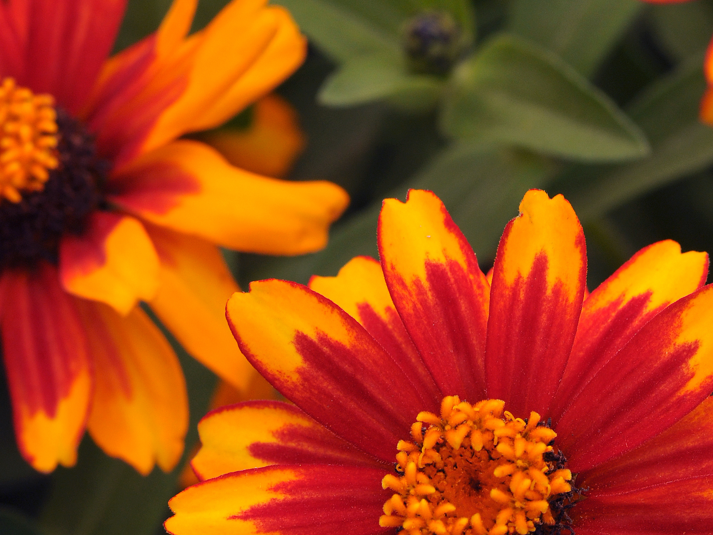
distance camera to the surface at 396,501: 16.4 centimetres
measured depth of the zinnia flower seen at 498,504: 16.7 centimetres
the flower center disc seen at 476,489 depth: 16.8 centimetres
